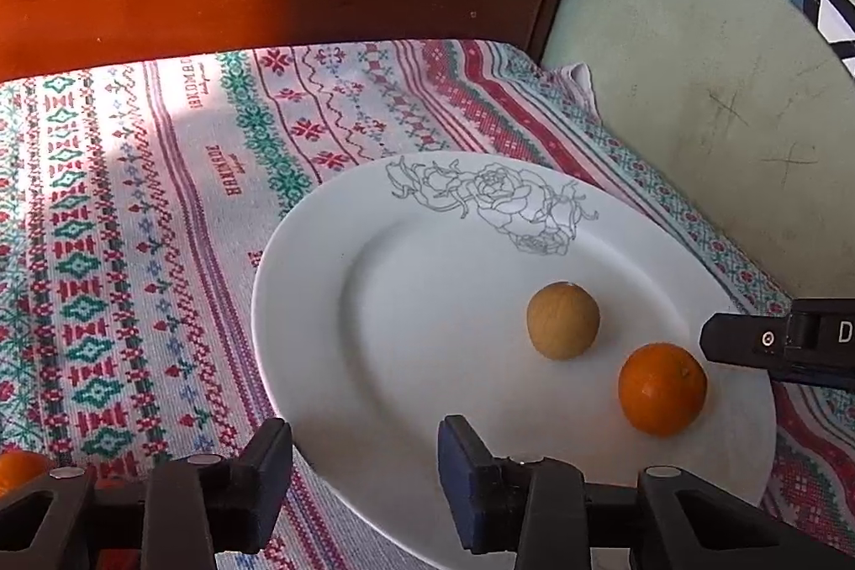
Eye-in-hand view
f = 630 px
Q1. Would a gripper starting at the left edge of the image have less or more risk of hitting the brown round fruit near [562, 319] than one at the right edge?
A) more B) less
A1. B)

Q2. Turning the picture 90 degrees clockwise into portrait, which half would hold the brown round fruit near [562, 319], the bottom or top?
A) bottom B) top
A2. A)

